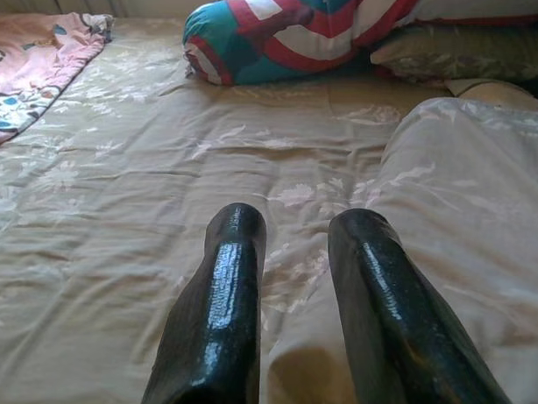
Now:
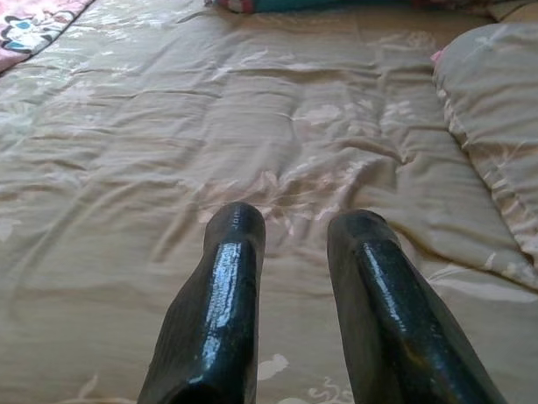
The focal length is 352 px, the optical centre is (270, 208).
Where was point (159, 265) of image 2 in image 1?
[138, 366]
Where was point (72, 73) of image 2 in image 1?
[57, 151]
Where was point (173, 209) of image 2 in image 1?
[153, 305]
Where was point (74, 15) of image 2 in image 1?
[61, 89]
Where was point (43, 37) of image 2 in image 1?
[29, 114]
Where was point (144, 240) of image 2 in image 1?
[124, 340]
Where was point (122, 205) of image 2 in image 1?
[103, 301]
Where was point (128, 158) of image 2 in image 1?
[110, 247]
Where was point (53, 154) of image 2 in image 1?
[35, 245]
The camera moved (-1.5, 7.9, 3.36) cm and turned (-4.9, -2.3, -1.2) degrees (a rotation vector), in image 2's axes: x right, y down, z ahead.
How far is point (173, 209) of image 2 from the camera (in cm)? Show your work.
Match in image 1: (153, 305)
Lens distortion: small
Without the rotation = (153, 305) rotated by (4.9, 2.3, 1.2) degrees = (169, 270)
Parallax in y = 270 - 209 = 61 px
Pixels from centre = 270 - 208 = 62 px
Depth = (focal length * move down - pixels from centre * move ahead) / parallax = (352 * 7.9 - 62 * 3.36) / 61 = (2780.8 - 208.32) / 61 = 2572.48 / 61 = 42.2 cm
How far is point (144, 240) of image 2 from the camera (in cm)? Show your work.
Match in image 1: (124, 340)
Lens distortion: small
Without the rotation = (124, 340) rotated by (4.9, 2.3, 1.2) degrees = (142, 302)
Parallax in y = 302 - 240 = 62 px
Pixels from centre = 302 - 208 = 94 px
Depth = (focal length * move down - pixels from centre * move ahead) / parallax = (352 * 7.9 - 94 * 3.36) / 62 = (2780.8 - 315.84) / 62 = 2464.96 / 62 = 39.8 cm
